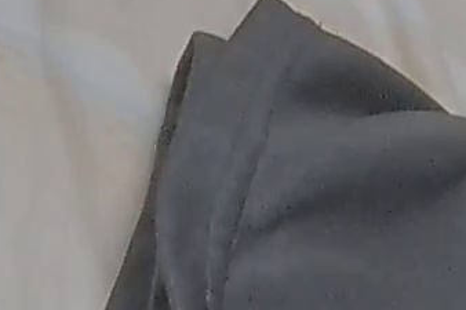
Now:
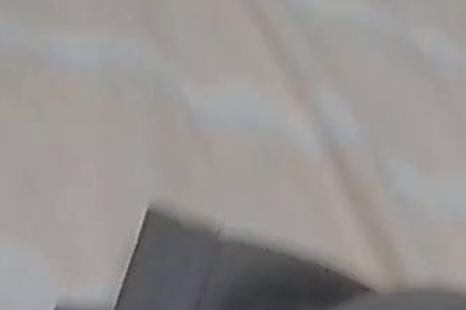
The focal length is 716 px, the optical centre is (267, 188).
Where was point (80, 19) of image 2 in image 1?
out of view
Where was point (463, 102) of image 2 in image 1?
out of view
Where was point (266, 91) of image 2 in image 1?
out of view
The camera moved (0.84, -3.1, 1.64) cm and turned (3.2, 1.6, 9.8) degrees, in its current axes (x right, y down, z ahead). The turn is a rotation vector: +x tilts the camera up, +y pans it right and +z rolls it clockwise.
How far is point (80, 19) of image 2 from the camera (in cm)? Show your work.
Same point in image 1: out of view, so can't triangulate
Depth by eye ≈ 20.9 cm
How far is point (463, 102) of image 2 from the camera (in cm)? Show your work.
Same point in image 1: out of view, so can't triangulate
Depth by eye ≈ 25.5 cm
